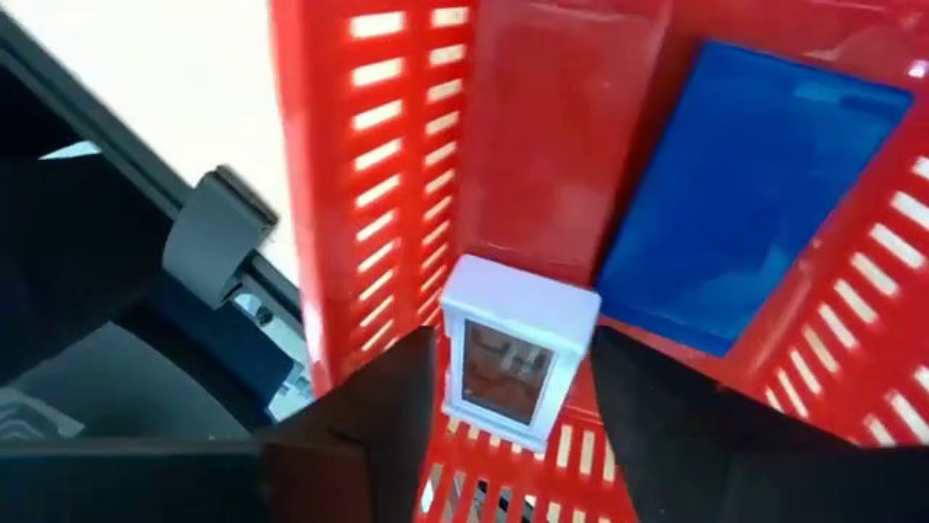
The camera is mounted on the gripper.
Operator: What is the fingertip distance to the small white block at 514,347 (cm)?
Robot: Approximately 0.5 cm.
Operator: Does the robot need to move its hand up or down, as its camera sees things, to point at the flat blue block at 741,191?
Robot: Shift up, then it points at the flat blue block at 741,191.
Operator: Estimate how far the flat blue block at 741,191 sits to the left or right of the gripper tips. Report lengths in cm.
Robot: About 4.3 cm to the right, I think.
